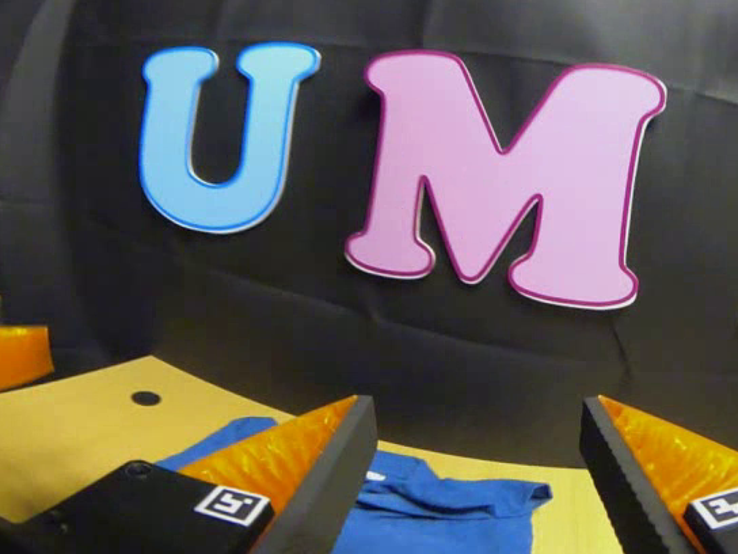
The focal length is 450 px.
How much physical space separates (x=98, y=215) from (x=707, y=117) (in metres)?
1.053

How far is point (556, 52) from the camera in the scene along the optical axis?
42.6cm

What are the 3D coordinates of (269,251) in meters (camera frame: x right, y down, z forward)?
(-0.149, -0.038, 0.633)

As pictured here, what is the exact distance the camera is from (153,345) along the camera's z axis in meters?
0.828

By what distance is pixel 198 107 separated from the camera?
61.1 centimetres

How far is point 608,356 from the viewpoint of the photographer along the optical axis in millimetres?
496

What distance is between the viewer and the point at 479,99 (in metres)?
0.472

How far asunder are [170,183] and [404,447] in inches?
23.98

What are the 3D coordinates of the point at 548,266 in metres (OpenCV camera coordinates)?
(0.214, -0.010, 0.491)

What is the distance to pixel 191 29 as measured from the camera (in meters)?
0.584

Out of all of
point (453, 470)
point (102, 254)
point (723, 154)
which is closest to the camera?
point (723, 154)

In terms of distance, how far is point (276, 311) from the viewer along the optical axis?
66.2cm

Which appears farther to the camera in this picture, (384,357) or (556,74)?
(384,357)

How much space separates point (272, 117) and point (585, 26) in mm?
450

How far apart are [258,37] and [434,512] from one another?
791 mm

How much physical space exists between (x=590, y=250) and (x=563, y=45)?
0.296 meters

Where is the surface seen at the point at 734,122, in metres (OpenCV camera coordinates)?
(0.447, -0.204, 0.363)

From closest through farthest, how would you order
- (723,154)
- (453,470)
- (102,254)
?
(723,154) → (453,470) → (102,254)

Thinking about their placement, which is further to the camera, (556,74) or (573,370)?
(573,370)

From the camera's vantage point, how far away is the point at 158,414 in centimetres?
66.2

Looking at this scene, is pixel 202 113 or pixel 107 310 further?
pixel 107 310

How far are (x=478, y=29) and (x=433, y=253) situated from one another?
1.098ft

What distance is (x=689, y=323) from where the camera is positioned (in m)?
0.446
